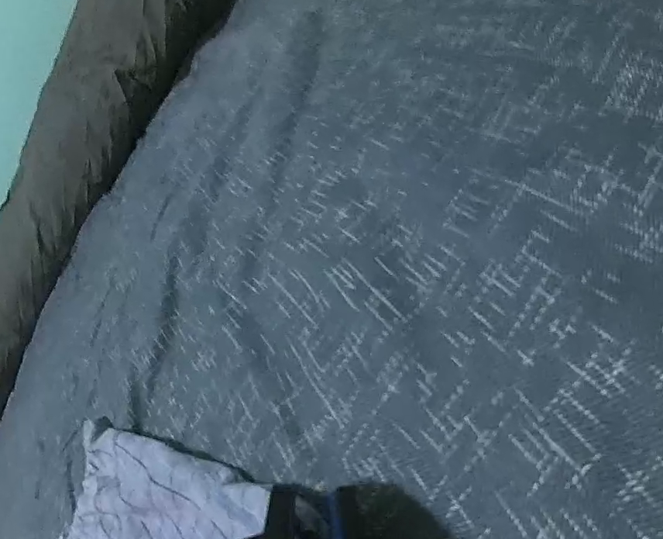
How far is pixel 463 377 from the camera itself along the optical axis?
0.396 feet

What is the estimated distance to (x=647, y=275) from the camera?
91 millimetres

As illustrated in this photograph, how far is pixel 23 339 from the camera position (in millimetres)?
754

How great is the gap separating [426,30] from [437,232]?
132 mm

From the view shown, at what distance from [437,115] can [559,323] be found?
0.108 m

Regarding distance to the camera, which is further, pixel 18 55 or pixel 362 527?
pixel 18 55

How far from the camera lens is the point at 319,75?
0.299 metres

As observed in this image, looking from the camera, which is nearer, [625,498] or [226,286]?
[625,498]

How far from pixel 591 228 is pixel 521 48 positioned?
0.091 metres

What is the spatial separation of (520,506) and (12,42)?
1188 mm

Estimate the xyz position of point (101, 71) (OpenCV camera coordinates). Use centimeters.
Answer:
(-37.6, -35.9, 70.2)

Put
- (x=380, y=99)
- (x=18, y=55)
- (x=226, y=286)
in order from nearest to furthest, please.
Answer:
(x=380, y=99) → (x=226, y=286) → (x=18, y=55)

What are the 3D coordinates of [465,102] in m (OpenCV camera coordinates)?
(0.051, -0.066, 0.173)

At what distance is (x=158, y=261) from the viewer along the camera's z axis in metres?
0.360

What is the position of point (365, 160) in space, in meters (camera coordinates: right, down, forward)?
(0.015, -0.049, 0.207)

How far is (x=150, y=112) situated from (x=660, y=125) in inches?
30.87

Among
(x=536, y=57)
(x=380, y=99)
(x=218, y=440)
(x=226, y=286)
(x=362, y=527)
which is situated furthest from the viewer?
(x=226, y=286)

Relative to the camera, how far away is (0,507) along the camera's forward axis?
525 mm

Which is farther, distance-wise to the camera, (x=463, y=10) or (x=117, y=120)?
(x=117, y=120)

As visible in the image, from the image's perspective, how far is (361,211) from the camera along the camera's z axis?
0.193m

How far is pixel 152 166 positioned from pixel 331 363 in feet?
1.636

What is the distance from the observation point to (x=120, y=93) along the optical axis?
70.4cm

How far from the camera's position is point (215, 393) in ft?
0.681
